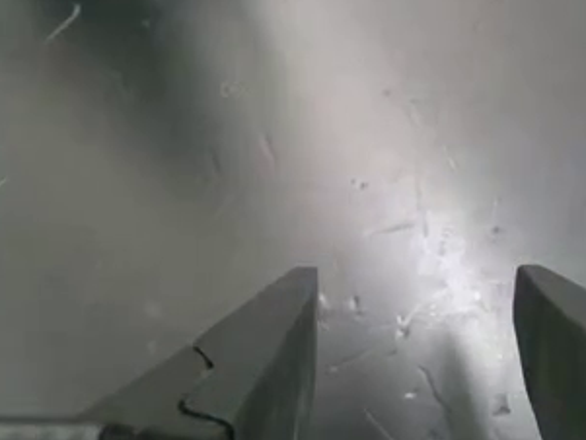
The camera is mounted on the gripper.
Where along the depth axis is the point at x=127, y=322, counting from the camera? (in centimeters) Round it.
17 cm.

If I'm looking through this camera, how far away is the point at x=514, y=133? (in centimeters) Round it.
17 cm.

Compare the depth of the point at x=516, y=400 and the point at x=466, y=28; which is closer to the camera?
The point at x=516, y=400.

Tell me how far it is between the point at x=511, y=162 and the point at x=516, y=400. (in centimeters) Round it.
6 cm.

